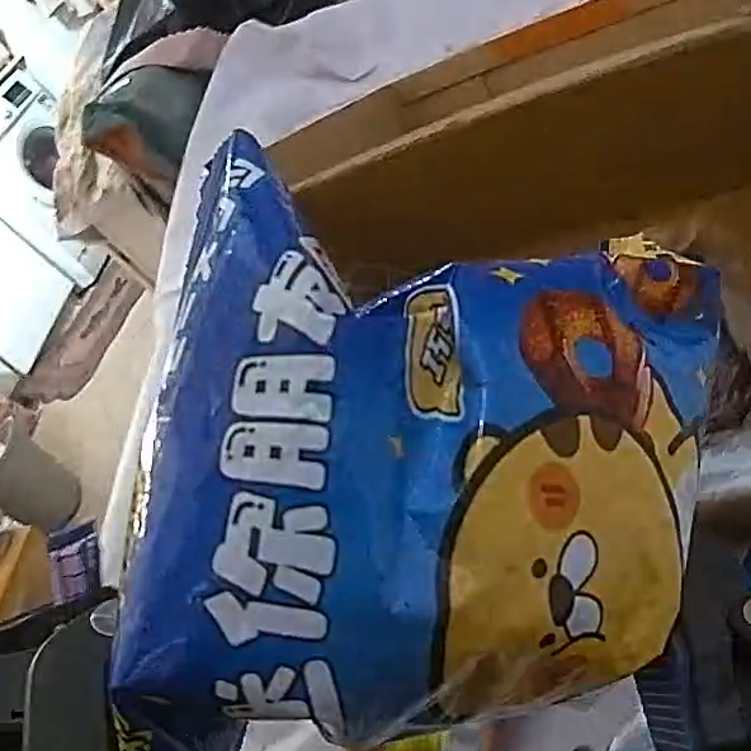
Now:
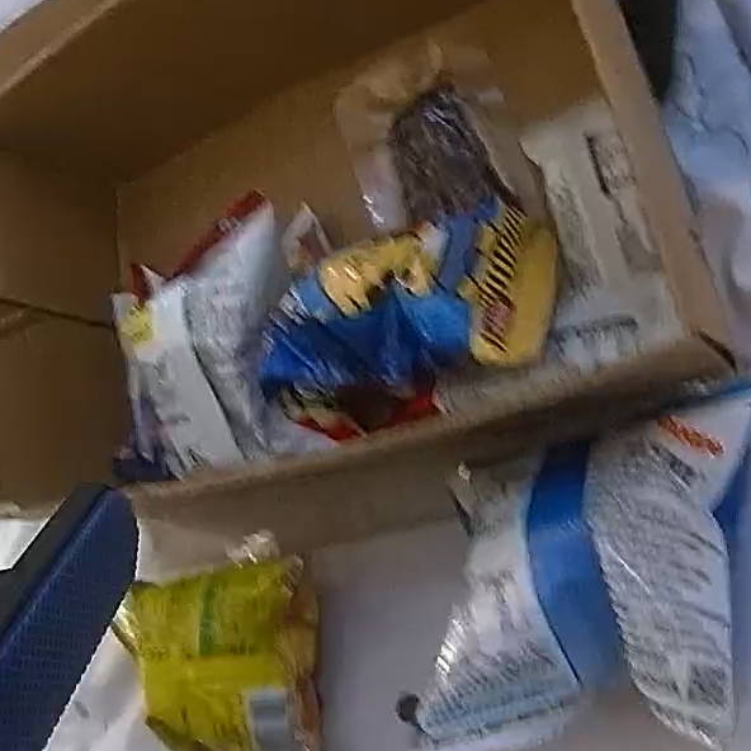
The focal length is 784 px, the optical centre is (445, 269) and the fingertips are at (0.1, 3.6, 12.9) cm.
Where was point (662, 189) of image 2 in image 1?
out of view
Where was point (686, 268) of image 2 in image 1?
out of view
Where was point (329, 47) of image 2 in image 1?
[594, 204]
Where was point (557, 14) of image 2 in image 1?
out of view
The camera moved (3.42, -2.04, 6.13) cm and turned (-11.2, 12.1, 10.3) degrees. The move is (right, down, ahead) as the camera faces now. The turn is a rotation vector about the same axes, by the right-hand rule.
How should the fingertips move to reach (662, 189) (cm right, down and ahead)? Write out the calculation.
Same point in image 1: out of view, so can't triangulate
Depth by eye ≈ 18.2 cm
Right of the camera ≈ 5.2 cm
Down from the camera ≈ -1.9 cm
From the fingertips = (right, down, depth) - fingertips = (5.2, -1.9, 18.2) - (0.1, 3.6, 12.9) = (5.1, -5.5, 5.3) cm
Would closing now pinch that exact spot? no
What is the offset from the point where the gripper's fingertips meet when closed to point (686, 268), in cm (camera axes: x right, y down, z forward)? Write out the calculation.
Same point in image 1: out of view, so can't triangulate
Depth by eye ≈ 17.3 cm
Right of the camera ≈ 5.5 cm
Down from the camera ≈ 0.0 cm
From the fingertips = (right, down, depth) - fingertips = (5.5, 0.0, 17.3) - (0.1, 3.6, 12.9) = (5.4, -3.6, 4.4) cm
Would closing now pinch that exact spot? no
